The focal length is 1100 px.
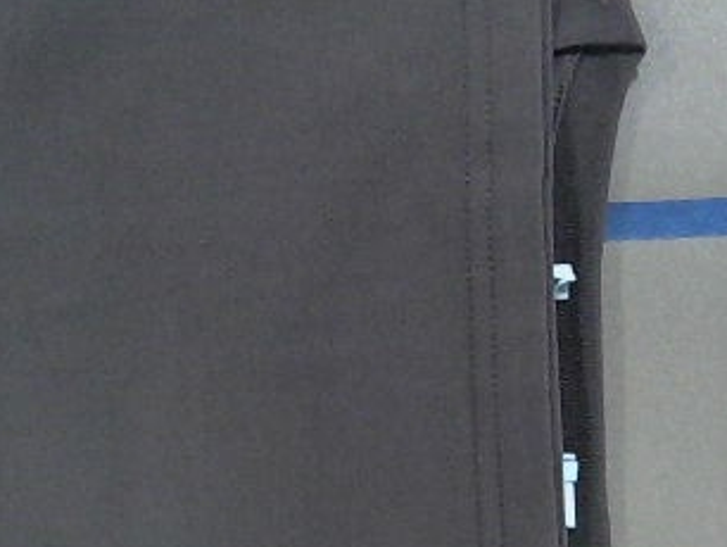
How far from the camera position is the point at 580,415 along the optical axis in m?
0.281

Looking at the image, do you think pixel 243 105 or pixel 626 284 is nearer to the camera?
pixel 626 284

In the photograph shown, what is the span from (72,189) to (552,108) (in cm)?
13.3

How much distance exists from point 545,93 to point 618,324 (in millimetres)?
63

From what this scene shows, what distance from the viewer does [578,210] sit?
0.288 metres

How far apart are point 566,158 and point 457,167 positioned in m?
0.028

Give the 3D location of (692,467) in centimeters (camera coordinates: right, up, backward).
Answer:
(8.4, -4.9, -27.6)

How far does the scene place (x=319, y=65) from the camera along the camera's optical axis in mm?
306

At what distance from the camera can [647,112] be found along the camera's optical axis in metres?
0.292

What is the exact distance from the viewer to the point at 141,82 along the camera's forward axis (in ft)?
1.028

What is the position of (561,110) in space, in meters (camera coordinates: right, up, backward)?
(0.052, 0.042, -0.292)

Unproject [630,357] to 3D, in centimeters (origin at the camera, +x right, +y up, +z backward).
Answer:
(6.9, -2.2, -28.3)

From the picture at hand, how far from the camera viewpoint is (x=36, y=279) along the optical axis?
0.308m

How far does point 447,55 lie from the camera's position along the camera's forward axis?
300mm

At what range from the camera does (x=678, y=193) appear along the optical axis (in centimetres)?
28.8

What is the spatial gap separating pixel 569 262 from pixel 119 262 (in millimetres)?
122

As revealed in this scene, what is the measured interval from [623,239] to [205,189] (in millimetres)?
113

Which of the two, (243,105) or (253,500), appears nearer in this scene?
(253,500)

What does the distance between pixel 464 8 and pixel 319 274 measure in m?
0.080

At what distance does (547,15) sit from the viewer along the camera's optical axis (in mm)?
295
